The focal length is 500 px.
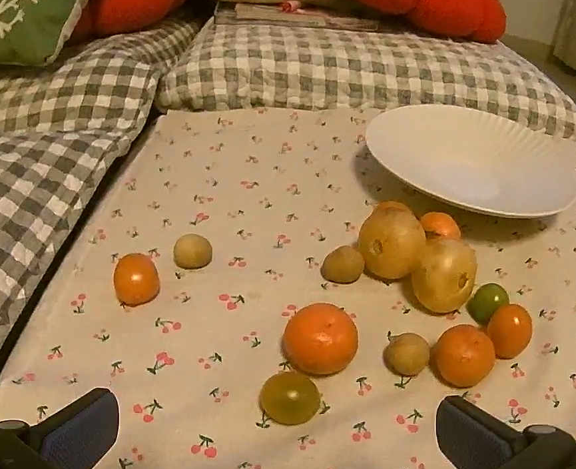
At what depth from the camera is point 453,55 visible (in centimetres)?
61.0

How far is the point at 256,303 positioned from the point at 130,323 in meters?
0.086

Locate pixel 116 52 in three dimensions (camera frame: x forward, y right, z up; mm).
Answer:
(540, -201, 220)

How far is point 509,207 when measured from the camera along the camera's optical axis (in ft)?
1.317

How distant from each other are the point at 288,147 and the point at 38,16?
0.336 metres

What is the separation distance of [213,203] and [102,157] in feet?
0.363

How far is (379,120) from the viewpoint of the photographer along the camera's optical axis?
478 millimetres

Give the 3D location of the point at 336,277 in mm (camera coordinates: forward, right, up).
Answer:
(345, 34, -30)

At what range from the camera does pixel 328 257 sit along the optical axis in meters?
0.349

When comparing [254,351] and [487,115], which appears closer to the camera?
[254,351]

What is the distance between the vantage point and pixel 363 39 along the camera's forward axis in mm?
629

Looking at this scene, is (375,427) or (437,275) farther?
(437,275)

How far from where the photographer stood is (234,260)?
0.370m

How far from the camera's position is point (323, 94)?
1.896 ft

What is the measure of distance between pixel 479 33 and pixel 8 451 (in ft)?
2.564

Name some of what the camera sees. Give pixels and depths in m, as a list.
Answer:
- empty white plate (471, 170): 0.479 m
- green embroidered pillow (6, 0): 0.485 m

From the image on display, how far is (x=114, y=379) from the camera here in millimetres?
276

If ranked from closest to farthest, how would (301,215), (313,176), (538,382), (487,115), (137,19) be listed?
(538,382) < (301,215) < (313,176) < (487,115) < (137,19)
